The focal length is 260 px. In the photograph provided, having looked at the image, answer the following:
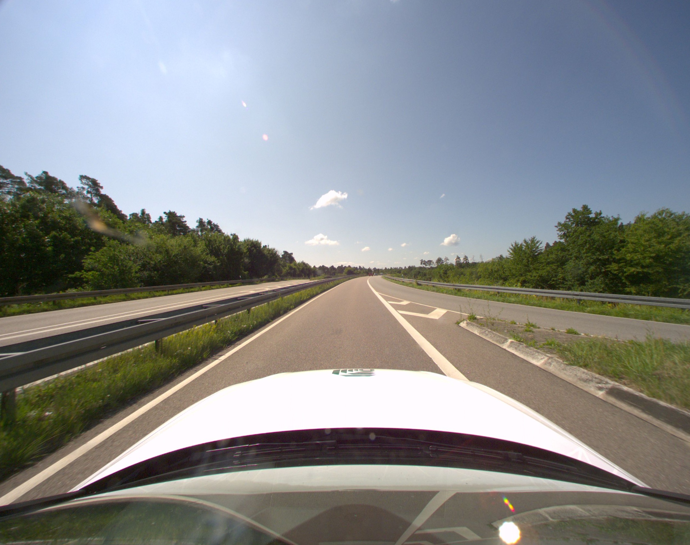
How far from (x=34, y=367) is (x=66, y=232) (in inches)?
1346

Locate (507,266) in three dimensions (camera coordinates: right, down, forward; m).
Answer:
(22.15, -0.58, 36.21)

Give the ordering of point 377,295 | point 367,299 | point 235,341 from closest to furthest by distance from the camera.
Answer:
point 235,341
point 367,299
point 377,295

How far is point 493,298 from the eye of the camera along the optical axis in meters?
14.8

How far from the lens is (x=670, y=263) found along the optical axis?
20483 millimetres

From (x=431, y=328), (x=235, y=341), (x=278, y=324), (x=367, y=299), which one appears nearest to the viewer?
(x=235, y=341)

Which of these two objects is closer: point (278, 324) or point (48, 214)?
point (278, 324)

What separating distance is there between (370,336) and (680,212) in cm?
3035

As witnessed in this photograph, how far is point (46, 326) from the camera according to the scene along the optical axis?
7799mm

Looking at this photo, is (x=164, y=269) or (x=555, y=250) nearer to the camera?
(x=164, y=269)

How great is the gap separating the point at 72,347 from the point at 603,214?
131 ft

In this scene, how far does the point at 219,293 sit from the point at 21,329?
12828mm

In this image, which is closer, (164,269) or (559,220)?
(164,269)

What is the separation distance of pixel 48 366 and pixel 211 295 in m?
17.0

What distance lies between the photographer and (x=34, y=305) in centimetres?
1182

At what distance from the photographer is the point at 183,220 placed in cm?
7196

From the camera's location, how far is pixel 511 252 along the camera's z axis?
36188 mm

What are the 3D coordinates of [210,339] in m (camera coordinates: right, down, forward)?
(-2.78, 1.36, 5.15)

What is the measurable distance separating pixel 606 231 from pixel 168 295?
1498 inches

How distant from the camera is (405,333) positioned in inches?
251

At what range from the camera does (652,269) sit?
19.5 m

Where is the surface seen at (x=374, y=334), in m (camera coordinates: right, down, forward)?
(0.60, 1.51, 6.16)

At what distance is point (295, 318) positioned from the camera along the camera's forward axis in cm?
869
